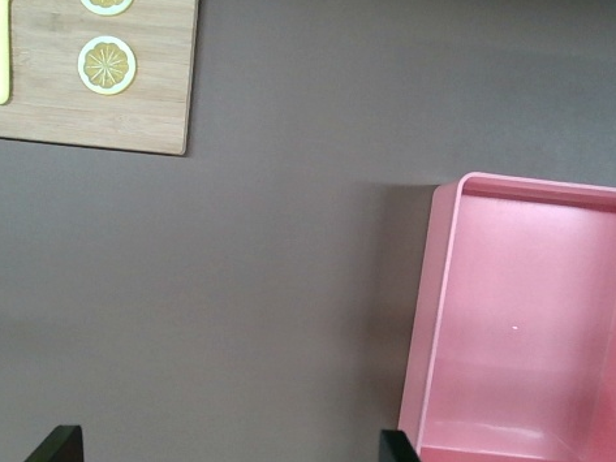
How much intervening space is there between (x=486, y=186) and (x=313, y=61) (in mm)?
219

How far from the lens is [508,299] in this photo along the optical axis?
1.867 ft

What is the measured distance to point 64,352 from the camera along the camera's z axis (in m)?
0.547

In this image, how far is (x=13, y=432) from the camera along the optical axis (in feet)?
1.805

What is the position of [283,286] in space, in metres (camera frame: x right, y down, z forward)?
(-0.028, 0.062, 0.556)

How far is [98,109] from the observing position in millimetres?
517

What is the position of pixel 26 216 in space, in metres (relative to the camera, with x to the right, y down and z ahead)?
(-0.310, -0.016, 0.532)

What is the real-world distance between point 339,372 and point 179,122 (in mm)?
325

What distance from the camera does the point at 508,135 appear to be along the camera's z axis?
559 mm

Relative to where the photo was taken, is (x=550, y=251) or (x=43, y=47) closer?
(x=43, y=47)

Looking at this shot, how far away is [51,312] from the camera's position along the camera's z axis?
542 millimetres

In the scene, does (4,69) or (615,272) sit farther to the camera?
(615,272)

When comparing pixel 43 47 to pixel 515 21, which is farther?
pixel 515 21

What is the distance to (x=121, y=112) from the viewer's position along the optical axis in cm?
52.0

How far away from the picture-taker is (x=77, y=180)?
1.747 ft

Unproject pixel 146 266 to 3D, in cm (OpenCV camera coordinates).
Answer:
(-17.9, 3.9, 54.5)

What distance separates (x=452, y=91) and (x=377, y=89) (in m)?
0.080

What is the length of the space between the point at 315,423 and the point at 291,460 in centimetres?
5.3

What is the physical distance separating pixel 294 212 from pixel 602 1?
0.384m

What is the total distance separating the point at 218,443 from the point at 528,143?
479 millimetres

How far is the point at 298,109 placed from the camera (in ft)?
1.779
